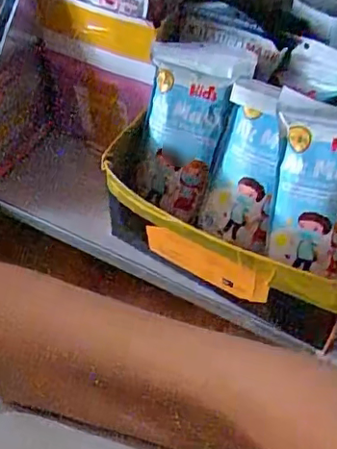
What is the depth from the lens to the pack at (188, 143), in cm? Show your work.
Edge pixels: (211, 44), (148, 201)
True size parallel to the image plane ~ 18.2 cm
Size in pixels = sqrt((211 - 148)**2 + (201 - 44)**2) = 169 px
Focal length ~ 540 px
Depth = focal length * true size / size in pixels = 540 * 18.2 / 169 = 58.2 cm
